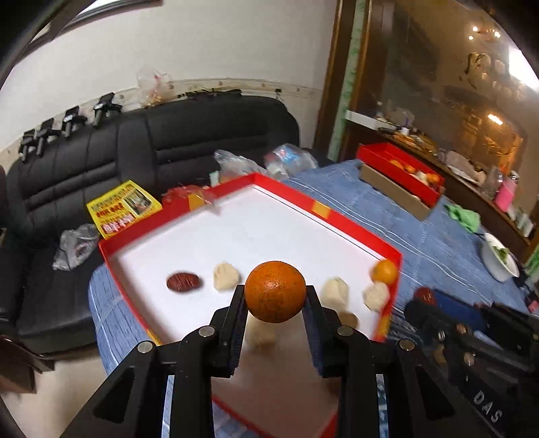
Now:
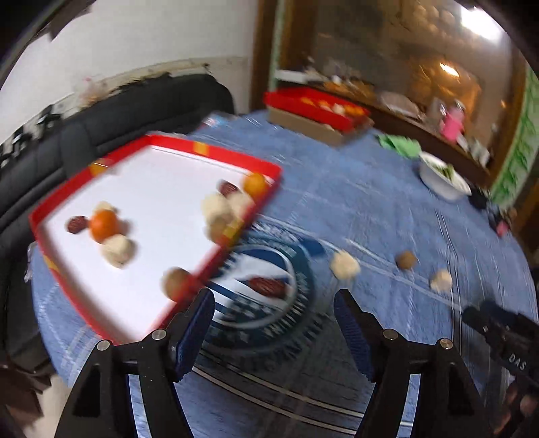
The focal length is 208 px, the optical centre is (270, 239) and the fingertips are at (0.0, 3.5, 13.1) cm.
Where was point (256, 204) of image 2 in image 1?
[390, 296]
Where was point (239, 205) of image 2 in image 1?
[381, 297]
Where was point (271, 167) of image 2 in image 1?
[395, 253]
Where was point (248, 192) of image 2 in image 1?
[384, 281]
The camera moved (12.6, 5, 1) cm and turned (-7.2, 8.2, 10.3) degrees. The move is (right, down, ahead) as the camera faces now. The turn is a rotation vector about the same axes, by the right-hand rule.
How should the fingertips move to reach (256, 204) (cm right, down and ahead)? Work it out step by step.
In image 1: (390, 296)
Lens distortion: too large to triangulate
Depth: about 21.0 cm
Right of the camera = (x - centre x) * depth / focal length = (256 - 270) * 21.0 / 208 = -1.4 cm
Down from the camera = (y - centre y) * depth / focal length = (204 - 239) * 21.0 / 208 = -3.5 cm
Offset = (right, down, depth) - fingertips = (-1.4, -3.5, 21.0) - (0.0, 3.5, 13.1) = (-1.4, -7.0, 7.9) cm
Would the fingertips close on that exact spot? no
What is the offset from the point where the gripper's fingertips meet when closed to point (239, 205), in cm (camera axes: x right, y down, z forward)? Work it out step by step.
In image 1: (381, 297)
Lens distortion: too large to triangulate
Depth: about 20.6 cm
Right of the camera = (x - centre x) * depth / focal length = (239 - 270) * 20.6 / 208 = -3.1 cm
Down from the camera = (y - centre y) * depth / focal length = (205 - 239) * 20.6 / 208 = -3.4 cm
Offset = (right, down, depth) - fingertips = (-3.1, -3.4, 20.6) - (0.0, 3.5, 13.1) = (-3.1, -6.9, 7.5) cm
Would the fingertips close on that exact spot? no
